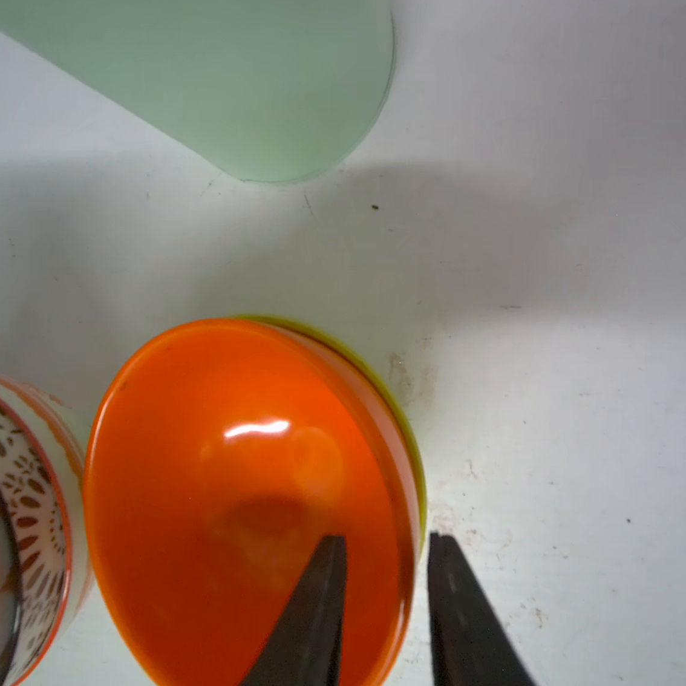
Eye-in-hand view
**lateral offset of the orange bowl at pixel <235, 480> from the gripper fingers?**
left 0.054 m

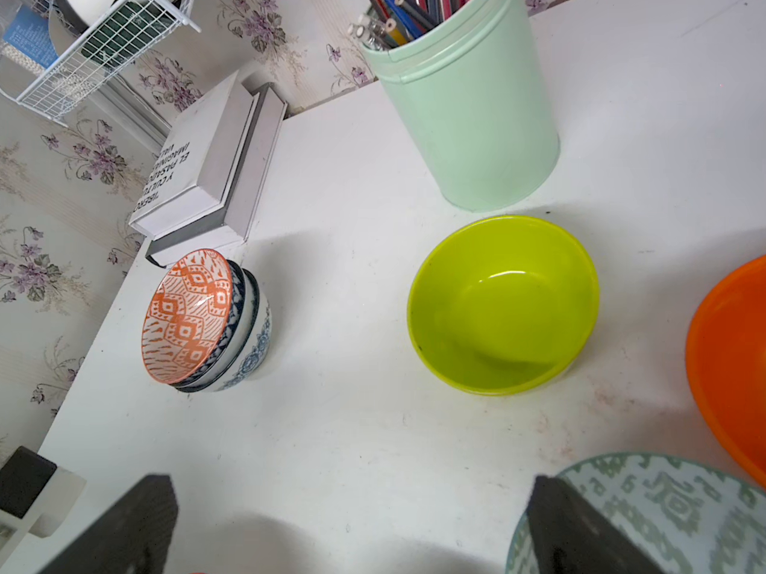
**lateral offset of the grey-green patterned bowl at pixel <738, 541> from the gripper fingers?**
right 0.149 m

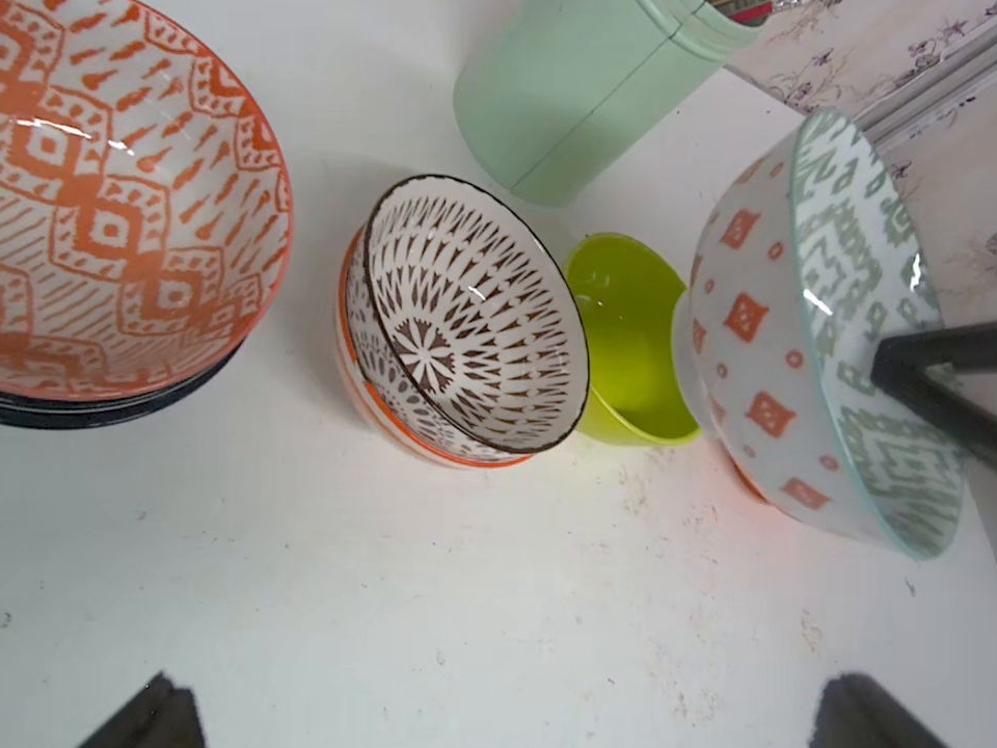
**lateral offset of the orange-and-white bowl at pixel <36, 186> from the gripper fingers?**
left 0.154 m

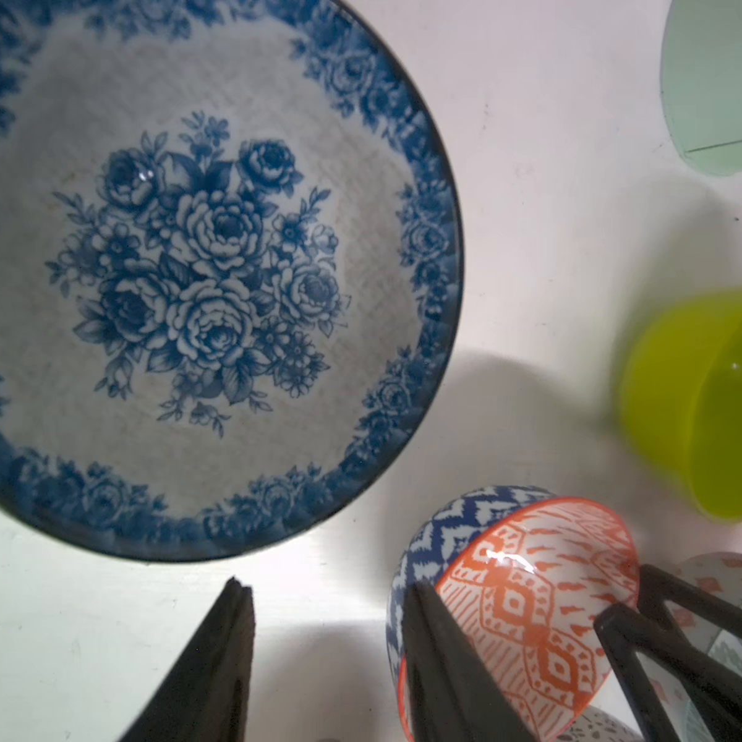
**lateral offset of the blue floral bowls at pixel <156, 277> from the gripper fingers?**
left 0.049 m

